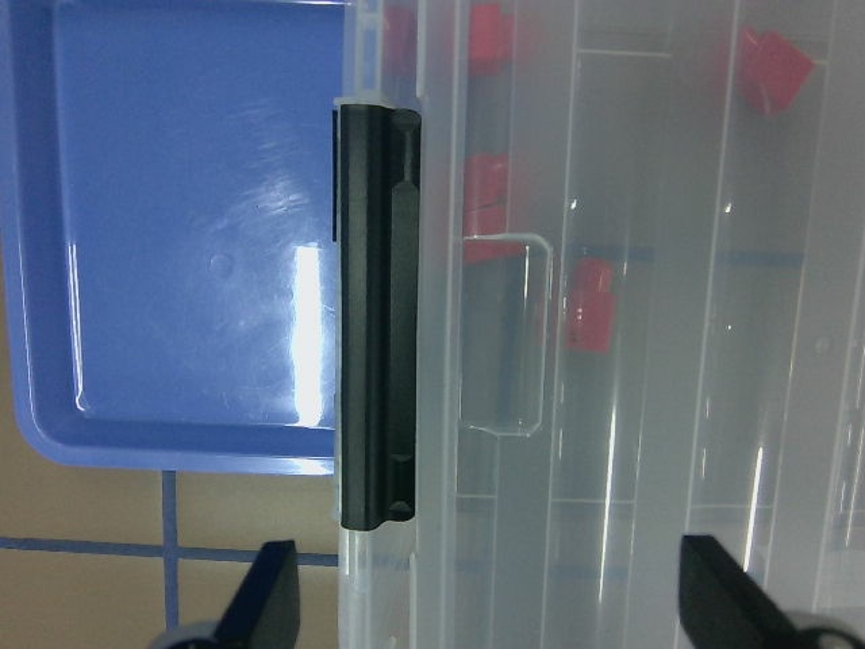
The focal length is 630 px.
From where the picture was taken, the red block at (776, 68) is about 15.1 inches away.
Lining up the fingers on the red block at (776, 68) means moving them 7.7 inches to the right and 7.5 inches up.
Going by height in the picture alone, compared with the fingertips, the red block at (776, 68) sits higher.
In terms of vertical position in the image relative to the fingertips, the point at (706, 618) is further down.
